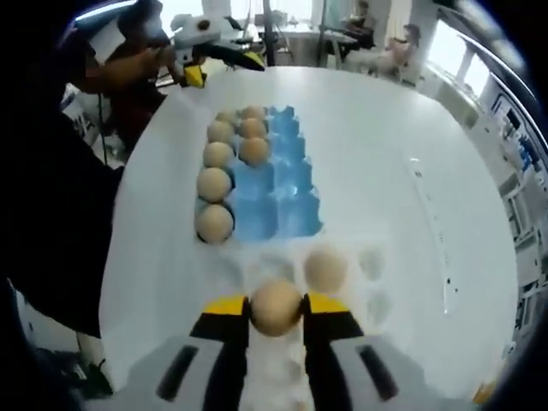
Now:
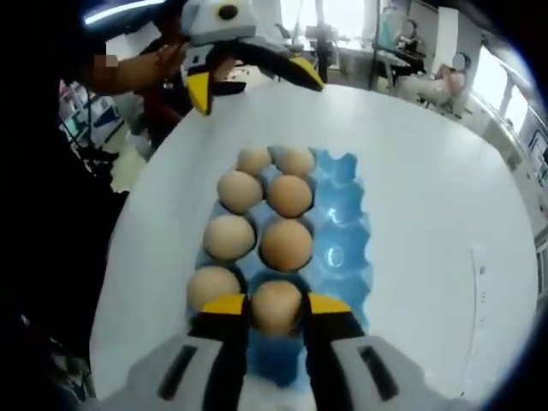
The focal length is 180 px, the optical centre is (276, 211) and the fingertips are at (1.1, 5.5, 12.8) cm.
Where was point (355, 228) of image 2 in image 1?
[302, 164]
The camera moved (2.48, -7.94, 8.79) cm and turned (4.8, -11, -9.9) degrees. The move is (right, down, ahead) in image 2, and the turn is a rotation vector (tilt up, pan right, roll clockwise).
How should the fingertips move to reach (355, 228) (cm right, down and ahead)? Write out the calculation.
In image 1: (302, 164)
Lens distortion: too large to triangulate
Depth by eye ≈ 15.0 cm
Right of the camera ≈ 7.1 cm
Down from the camera ≈ 1.5 cm
From the fingertips = (right, down, depth) − fingertips = (7.1, 1.5, 15.0) − (1.1, 5.5, 12.8) = (6.0, -4.0, 2.2) cm
Would closing now pinch that exact spot? no
